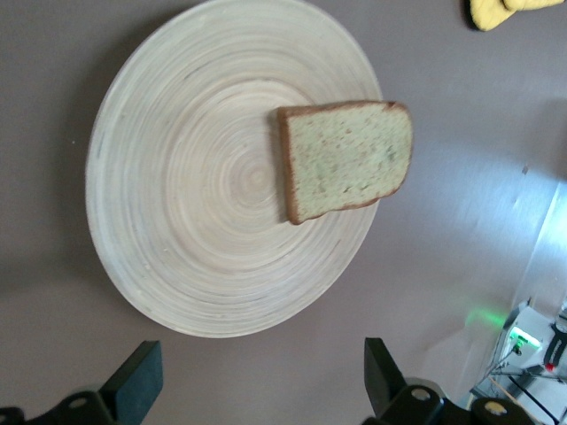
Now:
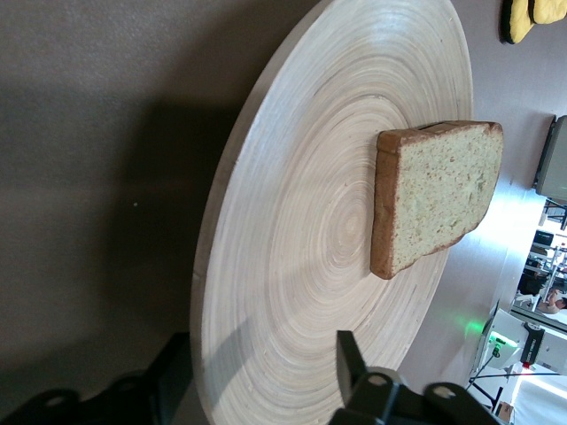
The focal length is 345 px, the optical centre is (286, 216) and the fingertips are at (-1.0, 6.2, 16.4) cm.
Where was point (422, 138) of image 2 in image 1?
[309, 112]
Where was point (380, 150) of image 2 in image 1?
[278, 120]
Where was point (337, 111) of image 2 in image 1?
[219, 90]
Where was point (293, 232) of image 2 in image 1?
[191, 173]
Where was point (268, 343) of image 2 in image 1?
[169, 244]
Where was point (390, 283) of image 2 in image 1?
[311, 233]
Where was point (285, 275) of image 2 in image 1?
[186, 202]
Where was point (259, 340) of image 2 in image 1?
[158, 239]
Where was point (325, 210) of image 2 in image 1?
[224, 162]
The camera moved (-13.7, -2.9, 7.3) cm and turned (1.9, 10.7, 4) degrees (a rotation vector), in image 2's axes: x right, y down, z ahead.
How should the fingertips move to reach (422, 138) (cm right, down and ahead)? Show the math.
Same point in image 1: (309, 112)
Lens distortion: small
With the camera's turn undone = (309, 112) rotated by (-1.9, -10.7, -4) degrees = (238, 125)
Parallax in x = 238 - 422 = -184 px
Pixels from centre = 238 - 286 = -48 px
Depth = (focal length * move right - pixels from centre * move ahead) / parallax = (345 * (-13.7) - (-48) * 7.3) / (-184) = (-4726.5 - (-350.4)) / (-184) = -4376.1 / (-184) = 23.8 cm
Right of the camera = (x - centre x) * depth / focal length = (422 - 286) * 23.8 / 345 = 9.4 cm
Down from the camera = (y - centre y) * depth / focal length = (138 - 216) * 23.8 / 345 = -5.4 cm
From the fingertips = (right, down, depth) - fingertips = (9.4, -5.4, 23.8) - (-1.0, 6.2, 16.4) = (10.4, -11.6, 7.4) cm
If I closed now, would that point be between the fingertips? no
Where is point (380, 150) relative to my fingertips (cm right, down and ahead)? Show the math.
Same point in image 1: (278, 120)
Lens distortion: small
With the camera's turn undone = (278, 120) rotated by (-1.9, -10.7, -4) degrees = (206, 133)
Parallax in x = 206 - 380 = -174 px
Pixels from centre = 206 - 286 = -80 px
Depth = (focal length * move right - pixels from centre * move ahead) / parallax = (345 * (-13.7) - (-80) * 7.3) / (-174) = (-4726.5 - (-584)) / (-174) = -4142.5 / (-174) = 23.8 cm
Right of the camera = (x - centre x) * depth / focal length = (380 - 286) * 23.8 / 345 = 6.5 cm
Down from the camera = (y - centre y) * depth / focal length = (150 - 216) * 23.8 / 345 = -4.6 cm
From the fingertips = (right, down, depth) - fingertips = (6.5, -4.6, 23.8) - (-1.0, 6.2, 16.4) = (7.5, -10.8, 7.4) cm
If I closed now, would that point be between the fingertips? no
